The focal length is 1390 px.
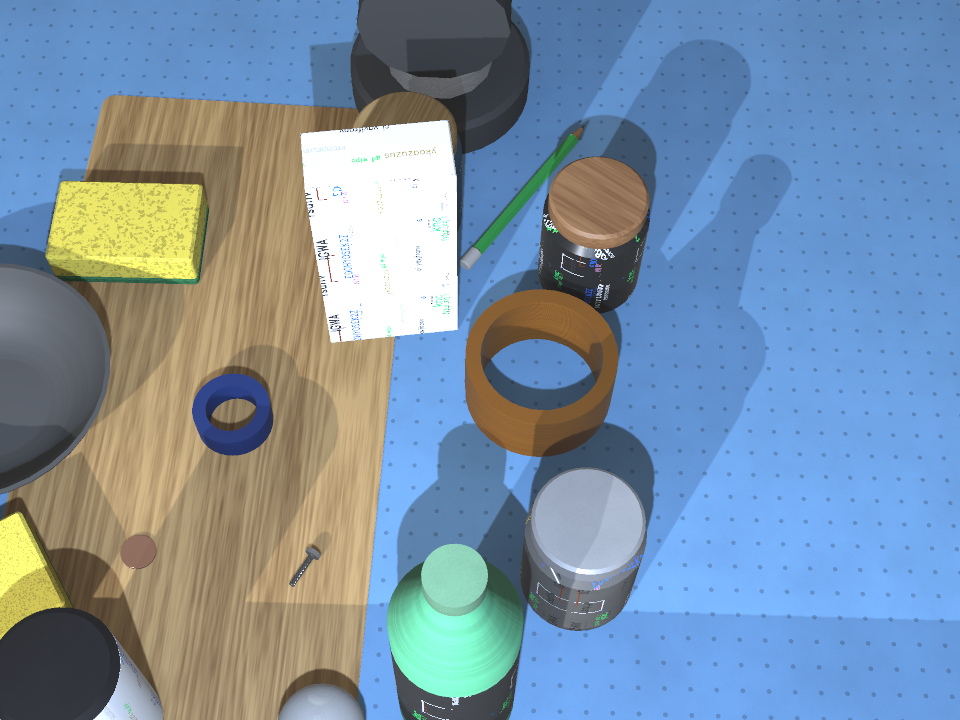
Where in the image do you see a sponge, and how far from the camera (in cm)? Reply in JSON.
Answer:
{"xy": [128, 232], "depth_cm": 91.9}

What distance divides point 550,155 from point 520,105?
4.1cm

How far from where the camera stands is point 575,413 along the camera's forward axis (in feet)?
2.759

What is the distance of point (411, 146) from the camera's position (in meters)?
0.778

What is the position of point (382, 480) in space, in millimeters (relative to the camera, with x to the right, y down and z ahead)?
(-61, 76, 871)

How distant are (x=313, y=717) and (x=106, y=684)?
4.71 inches

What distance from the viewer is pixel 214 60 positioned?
1.028 meters

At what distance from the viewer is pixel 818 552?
0.852 m

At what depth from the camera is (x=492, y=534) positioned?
855mm

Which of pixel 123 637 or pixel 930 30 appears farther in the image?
pixel 930 30

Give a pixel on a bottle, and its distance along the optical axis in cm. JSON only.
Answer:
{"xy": [455, 638], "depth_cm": 64.5}

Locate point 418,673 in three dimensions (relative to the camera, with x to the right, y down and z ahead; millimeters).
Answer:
(-29, 150, 665)

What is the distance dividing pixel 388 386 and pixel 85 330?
0.196 meters

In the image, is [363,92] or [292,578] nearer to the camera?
[292,578]

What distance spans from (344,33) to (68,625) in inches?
20.54

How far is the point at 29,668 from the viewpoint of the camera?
688 mm

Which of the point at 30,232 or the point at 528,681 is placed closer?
the point at 528,681

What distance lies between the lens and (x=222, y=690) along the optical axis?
807 millimetres

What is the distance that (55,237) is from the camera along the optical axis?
3.007 feet
